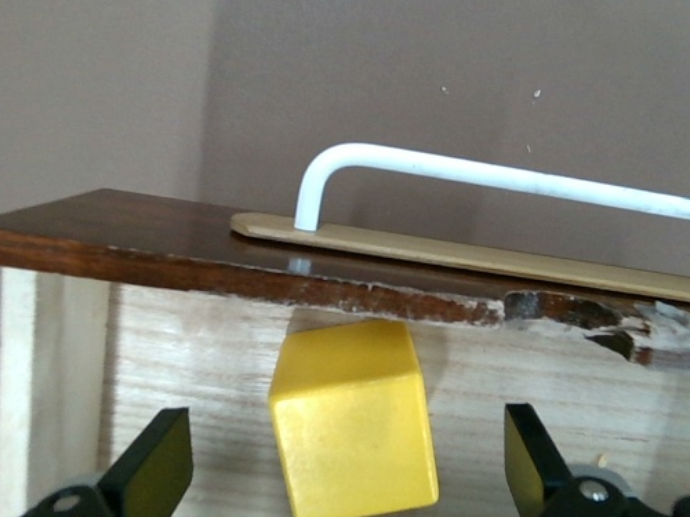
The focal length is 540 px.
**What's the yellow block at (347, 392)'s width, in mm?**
48 mm

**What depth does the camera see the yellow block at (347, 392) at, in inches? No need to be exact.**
6 in

